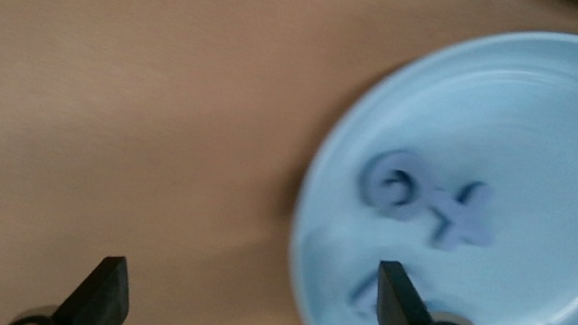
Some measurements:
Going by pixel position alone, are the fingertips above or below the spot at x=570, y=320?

above

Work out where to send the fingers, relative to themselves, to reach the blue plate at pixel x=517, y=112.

12.2 cm to the right, 6.2 cm up and 4.1 cm forward

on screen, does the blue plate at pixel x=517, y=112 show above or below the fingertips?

above

